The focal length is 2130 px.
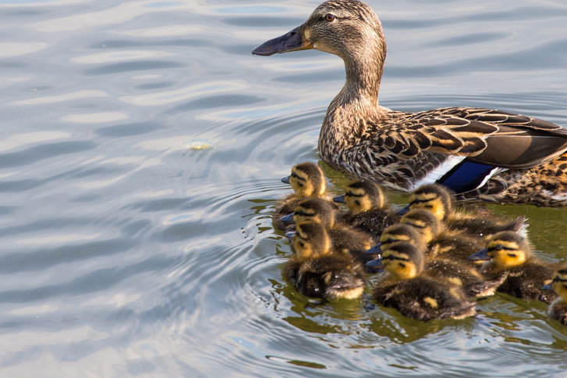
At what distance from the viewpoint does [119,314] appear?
404 inches

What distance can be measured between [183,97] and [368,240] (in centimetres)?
481

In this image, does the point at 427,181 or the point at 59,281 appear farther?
the point at 427,181

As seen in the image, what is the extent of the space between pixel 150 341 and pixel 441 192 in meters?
2.60

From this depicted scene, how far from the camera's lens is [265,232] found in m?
12.0

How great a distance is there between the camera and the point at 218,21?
1852cm

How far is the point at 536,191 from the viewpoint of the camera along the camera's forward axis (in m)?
12.5

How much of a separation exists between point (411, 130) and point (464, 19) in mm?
5049

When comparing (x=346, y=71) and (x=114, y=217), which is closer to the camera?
(x=114, y=217)

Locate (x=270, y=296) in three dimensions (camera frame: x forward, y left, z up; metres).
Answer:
(10.42, 0.06, -0.52)

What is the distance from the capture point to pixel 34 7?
61.9ft

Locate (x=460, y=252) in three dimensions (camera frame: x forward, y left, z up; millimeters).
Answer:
(10993, -916, -328)

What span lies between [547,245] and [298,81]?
18.7ft

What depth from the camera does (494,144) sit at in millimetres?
12583

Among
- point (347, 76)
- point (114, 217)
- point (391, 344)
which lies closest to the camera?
point (391, 344)

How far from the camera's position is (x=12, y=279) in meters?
11.1

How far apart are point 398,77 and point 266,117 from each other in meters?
1.60

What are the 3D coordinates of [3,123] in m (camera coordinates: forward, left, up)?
(14.99, 1.96, 0.46)

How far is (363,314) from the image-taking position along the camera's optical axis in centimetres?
1015

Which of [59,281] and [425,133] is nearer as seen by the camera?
[59,281]

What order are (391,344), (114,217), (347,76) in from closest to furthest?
(391,344), (114,217), (347,76)

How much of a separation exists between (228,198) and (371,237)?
157 cm

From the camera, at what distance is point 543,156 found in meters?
12.2
